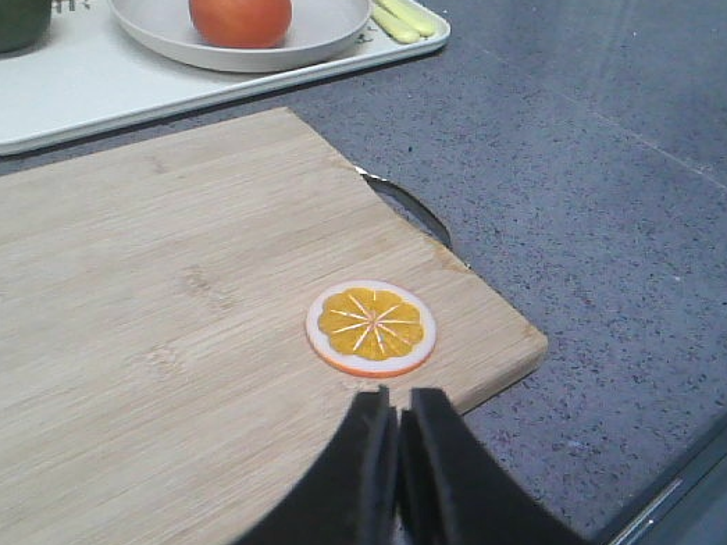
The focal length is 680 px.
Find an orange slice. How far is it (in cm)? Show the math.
Pixel: (371, 328)
Endpoints: (306, 328), (435, 328)
Size in the image = 435 − 306 = 129 px
Physical size ≈ 5.7 cm
Distance = focal length × physical size / size in the image = 680 × 5.7 / 129 = 30.0 cm
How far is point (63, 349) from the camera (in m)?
0.28
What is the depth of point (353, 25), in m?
0.56
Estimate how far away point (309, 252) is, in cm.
33.9
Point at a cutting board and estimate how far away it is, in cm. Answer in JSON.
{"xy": [135, 348], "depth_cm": 28.7}
